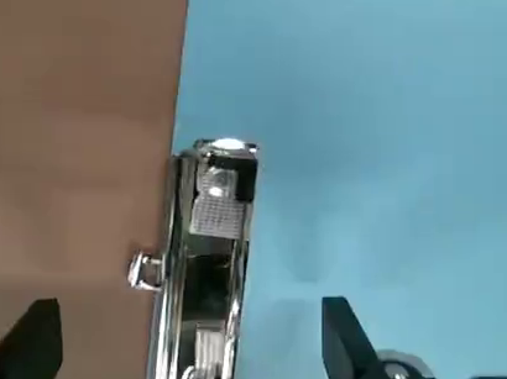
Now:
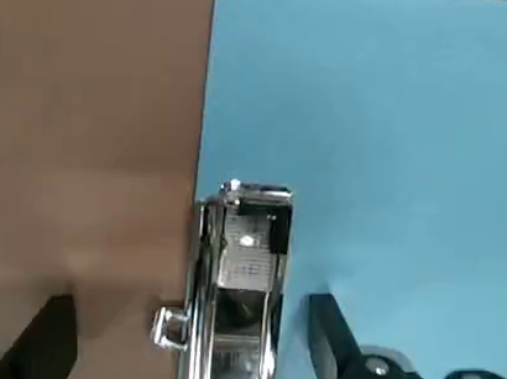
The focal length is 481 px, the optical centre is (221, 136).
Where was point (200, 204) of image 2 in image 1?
[175, 158]
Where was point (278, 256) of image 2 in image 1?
[245, 204]
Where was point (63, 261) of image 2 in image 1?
[49, 207]
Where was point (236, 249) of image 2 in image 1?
[207, 200]
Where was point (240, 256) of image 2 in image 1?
[210, 205]
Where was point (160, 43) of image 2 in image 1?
[142, 9]
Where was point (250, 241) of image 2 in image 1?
[219, 192]
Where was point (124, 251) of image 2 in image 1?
[104, 199]
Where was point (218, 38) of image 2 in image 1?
[195, 6]
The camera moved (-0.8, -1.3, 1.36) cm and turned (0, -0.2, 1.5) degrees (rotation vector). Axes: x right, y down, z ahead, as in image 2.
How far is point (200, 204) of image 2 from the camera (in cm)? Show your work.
Same point in image 1: (175, 158)
Lens distortion: small
Without the rotation = (175, 158) rotated by (0, 0.2, -1.5) degrees = (177, 159)
Parallax in y = 159 − 204 = -45 px
Pixels from centre = 159 − 136 = 23 px
Depth = (focal length × move down − pixels from centre × move ahead) / parallax = (481 × (-1.3) − 23 × 1.36) / (-45) = (-625.3 − 31.28) / (-45) = -656.58 / (-45) = 14.6 cm
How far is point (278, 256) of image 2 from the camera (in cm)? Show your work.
Same point in image 1: (245, 204)
Lens distortion: small
Without the rotation = (245, 204) rotated by (0, 0.2, -1.5) degrees = (248, 203)
Parallax in y = 203 − 256 = -53 px
Pixels from centre = 203 − 136 = 67 px
Depth = (focal length × move down − pixels from centre × move ahead) / parallax = (481 × (-1.3) − 67 × 1.36) / (-53) = (-625.3 − 91.12) / (-53) = -716.42 / (-53) = 13.5 cm
